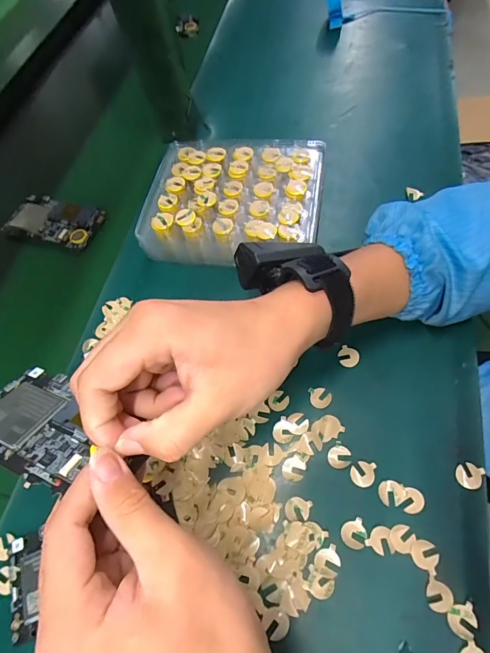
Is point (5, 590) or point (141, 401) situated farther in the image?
point (5, 590)

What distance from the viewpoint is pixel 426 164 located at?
0.446 meters

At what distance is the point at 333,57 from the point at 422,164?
0.812ft

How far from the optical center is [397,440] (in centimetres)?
29.1

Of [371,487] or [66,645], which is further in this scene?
[371,487]

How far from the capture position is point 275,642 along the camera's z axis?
0.791 feet

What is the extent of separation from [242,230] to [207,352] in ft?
0.617

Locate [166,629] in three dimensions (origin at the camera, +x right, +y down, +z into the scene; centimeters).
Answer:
(-3.3, 12.8, 15.9)

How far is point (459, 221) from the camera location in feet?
0.920

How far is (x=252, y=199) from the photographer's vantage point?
1.213 feet

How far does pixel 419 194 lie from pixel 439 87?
0.207 metres

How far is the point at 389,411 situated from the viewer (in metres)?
0.303

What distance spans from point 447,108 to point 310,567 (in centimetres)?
53.6

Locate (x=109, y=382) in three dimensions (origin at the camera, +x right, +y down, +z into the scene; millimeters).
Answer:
(-69, 28, 191)

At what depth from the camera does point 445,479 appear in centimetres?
27.3

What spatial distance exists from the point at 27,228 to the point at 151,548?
0.411 metres

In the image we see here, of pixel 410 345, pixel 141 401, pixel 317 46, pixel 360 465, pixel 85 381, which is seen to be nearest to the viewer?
pixel 85 381

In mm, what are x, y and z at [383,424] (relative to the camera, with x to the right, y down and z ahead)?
(111, 78, 299)

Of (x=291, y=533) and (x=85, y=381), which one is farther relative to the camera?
(x=291, y=533)

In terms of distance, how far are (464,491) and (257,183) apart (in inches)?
12.62

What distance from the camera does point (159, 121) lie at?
0.453 meters

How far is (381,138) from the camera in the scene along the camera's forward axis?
463mm

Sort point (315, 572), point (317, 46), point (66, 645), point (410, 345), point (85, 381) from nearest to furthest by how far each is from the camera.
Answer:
point (66, 645) < point (85, 381) < point (315, 572) < point (410, 345) < point (317, 46)
